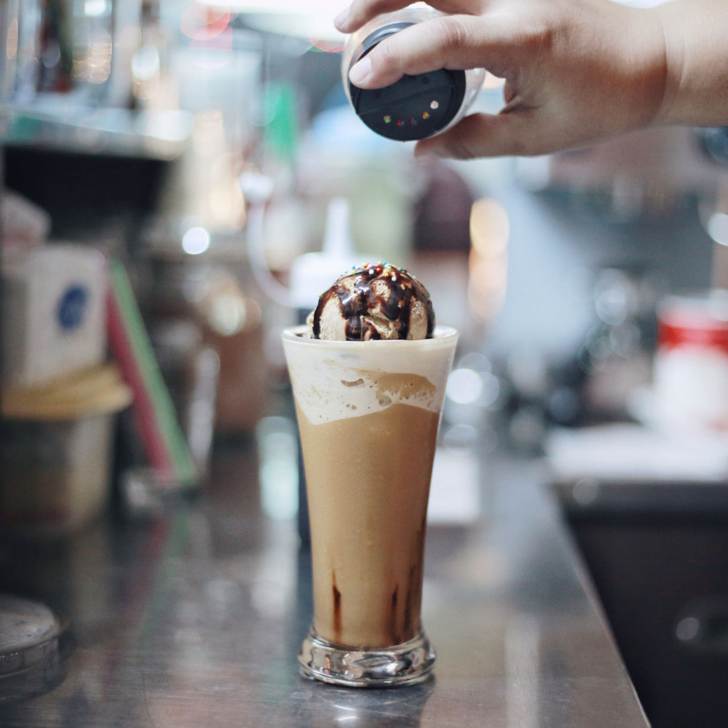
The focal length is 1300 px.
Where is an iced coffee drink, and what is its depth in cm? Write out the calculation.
Pixel: (368, 470)
Edge pixels: (364, 683), (373, 267)
Span in the image = √((373 − 364)² + (683 − 267)²) = 416 px
True span ≈ 20.2 cm
Distance from the camera = focal length × true span / span in the image = 1300 × 20.2 / 416 = 63.1 cm
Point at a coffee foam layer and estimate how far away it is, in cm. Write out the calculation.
Pixel: (366, 376)
Edge pixels: (291, 380), (449, 368)
Span in the image = √((449 − 291)² + (380 − 368)²) = 158 px
True span ≈ 7.5 cm
Distance from the camera = focal length × true span / span in the image = 1300 × 7.5 / 158 = 61.7 cm
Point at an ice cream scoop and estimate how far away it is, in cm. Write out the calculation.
Pixel: (373, 307)
Edge pixels: (310, 314), (430, 301)
Span in the image = √((430 − 310)² + (314 − 301)²) = 121 px
True span ≈ 5.8 cm
Distance from the camera = focal length × true span / span in the image = 1300 × 5.8 / 121 = 62.3 cm
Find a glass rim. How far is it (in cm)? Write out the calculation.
Pixel: (434, 341)
Edge pixels: (282, 339), (456, 339)
Span in the image = 456 − 282 = 174 px
True span ≈ 8.3 cm
Distance from the camera = focal length × true span / span in the image = 1300 × 8.3 / 174 = 62.0 cm
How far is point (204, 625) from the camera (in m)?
0.71
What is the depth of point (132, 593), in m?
0.75
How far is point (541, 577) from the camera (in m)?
0.80
